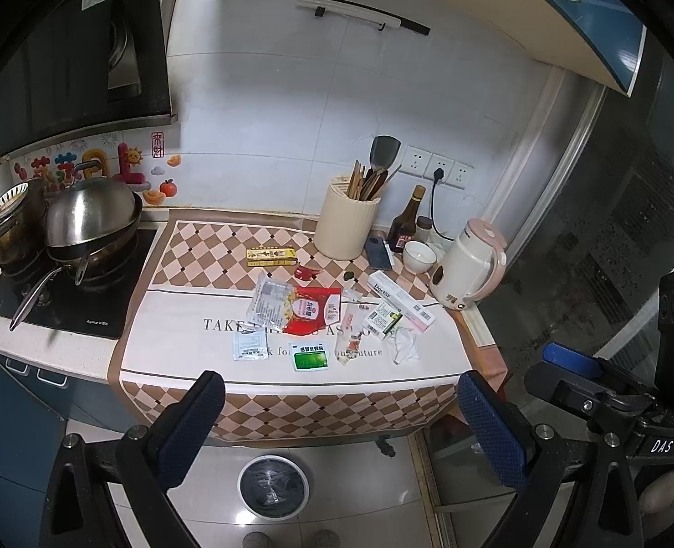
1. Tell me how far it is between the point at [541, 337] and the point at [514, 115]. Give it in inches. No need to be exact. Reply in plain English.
My estimate is 29 inches.
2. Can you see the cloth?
yes
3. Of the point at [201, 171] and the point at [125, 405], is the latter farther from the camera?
no
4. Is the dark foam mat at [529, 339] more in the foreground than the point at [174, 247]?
I can't see the dark foam mat here.
